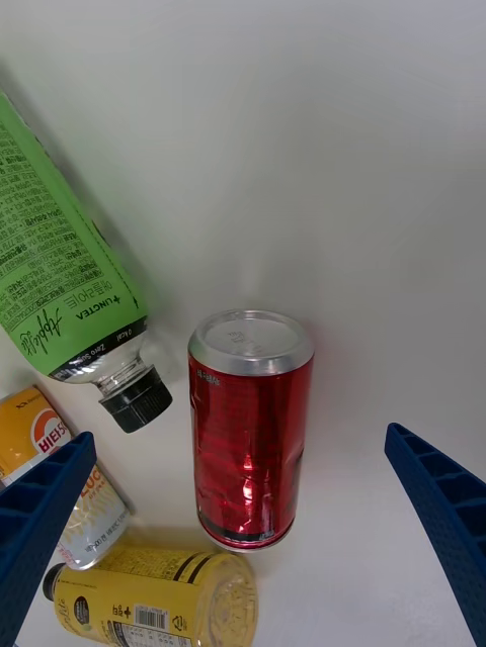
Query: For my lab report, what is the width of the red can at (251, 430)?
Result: 4.8 centimeters
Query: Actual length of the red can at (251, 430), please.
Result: 10.8 centimeters
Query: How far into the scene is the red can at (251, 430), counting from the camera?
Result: 15.3 centimeters
